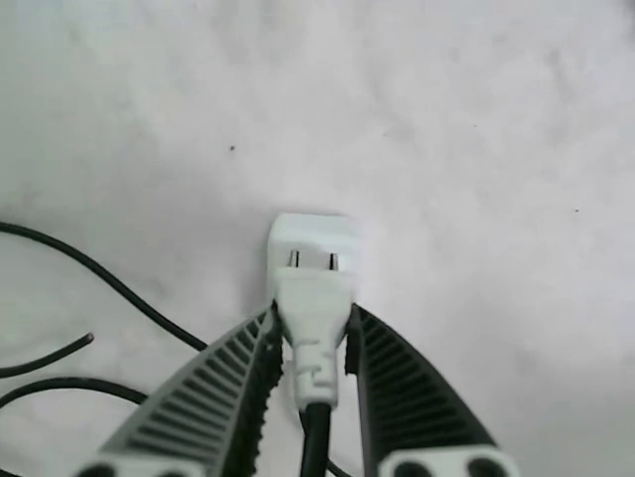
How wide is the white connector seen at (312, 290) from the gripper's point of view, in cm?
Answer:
2
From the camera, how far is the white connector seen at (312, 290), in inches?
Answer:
5
